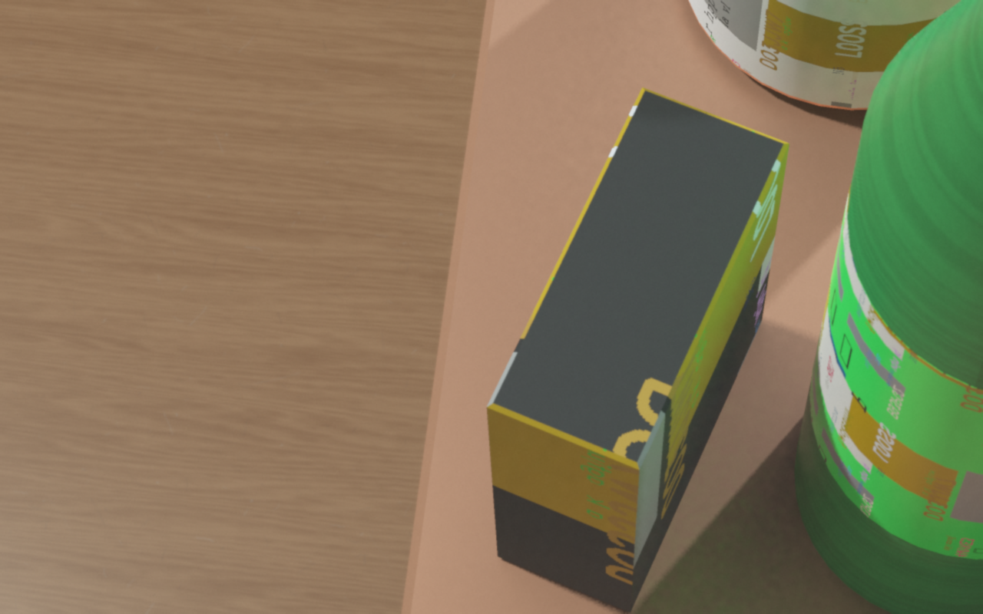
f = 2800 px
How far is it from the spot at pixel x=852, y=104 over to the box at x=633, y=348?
Roughly 12.2 centimeters
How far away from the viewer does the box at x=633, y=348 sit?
Roughly 47.6 centimeters
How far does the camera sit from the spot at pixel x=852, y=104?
Roughly 57.6 centimeters
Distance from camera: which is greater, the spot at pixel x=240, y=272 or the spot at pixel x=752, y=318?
The spot at pixel x=240, y=272
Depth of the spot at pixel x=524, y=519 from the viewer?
Roughly 51.7 centimeters
